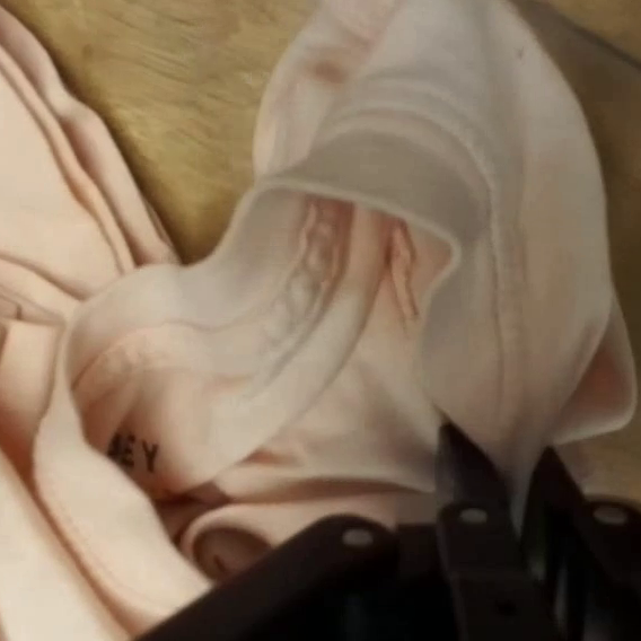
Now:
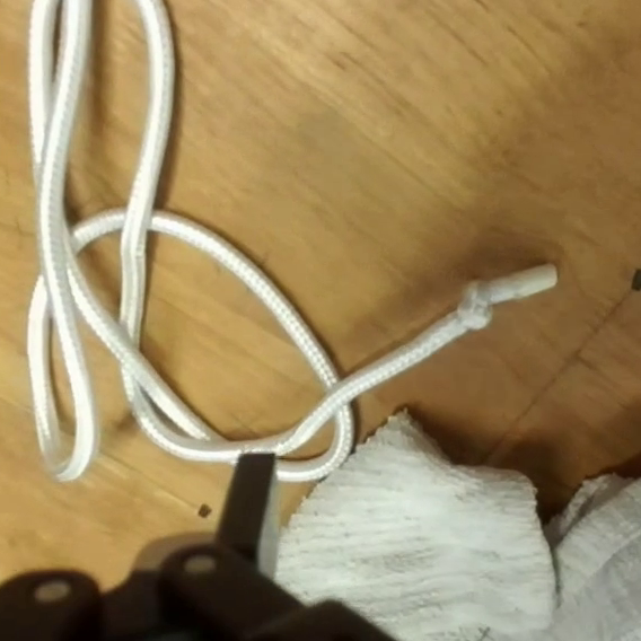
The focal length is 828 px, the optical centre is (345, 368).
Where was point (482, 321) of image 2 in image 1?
out of view
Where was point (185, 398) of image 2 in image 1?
out of view
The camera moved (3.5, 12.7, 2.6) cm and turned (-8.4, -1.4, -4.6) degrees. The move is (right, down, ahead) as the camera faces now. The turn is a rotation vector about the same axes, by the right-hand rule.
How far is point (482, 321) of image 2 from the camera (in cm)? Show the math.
Same point in image 1: out of view, so can't triangulate
Depth by eye ≈ 22.2 cm
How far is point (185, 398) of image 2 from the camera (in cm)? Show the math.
Same point in image 1: out of view, so can't triangulate
Depth by eye ≈ 26.9 cm
